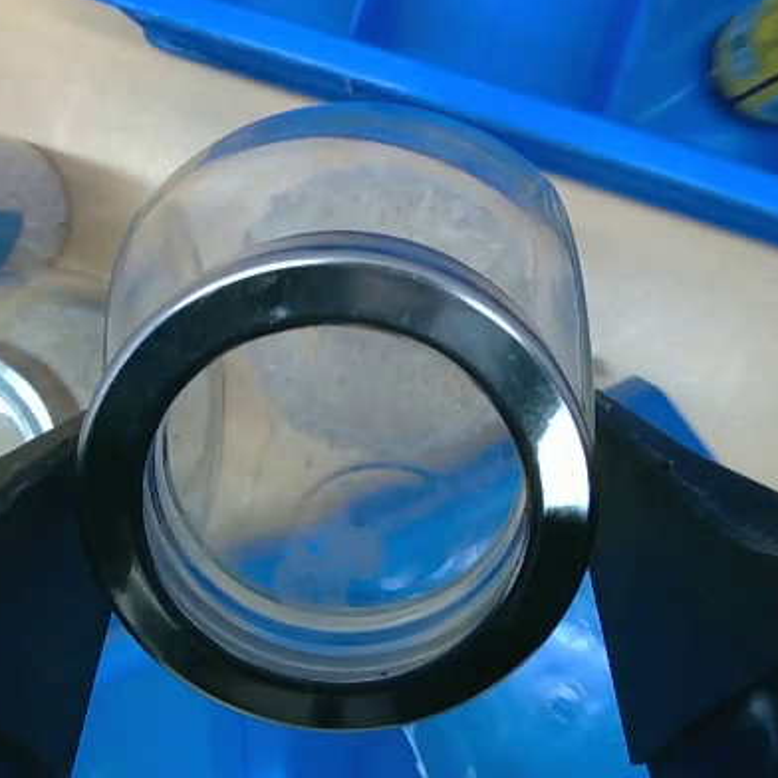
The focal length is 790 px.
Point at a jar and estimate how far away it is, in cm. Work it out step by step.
Position in the image: (348, 322)
Opposite edges: (88, 415), (588, 415)
Size in pixels = 588 - 88 = 500 px
Physical size: about 6.6 cm
Distance from the camera = focal length * physical size / size in pixels = 790 * 6.6 / 500 = 10.4 cm
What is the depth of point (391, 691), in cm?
11.1
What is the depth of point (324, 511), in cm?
12.0
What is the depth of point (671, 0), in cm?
28.9
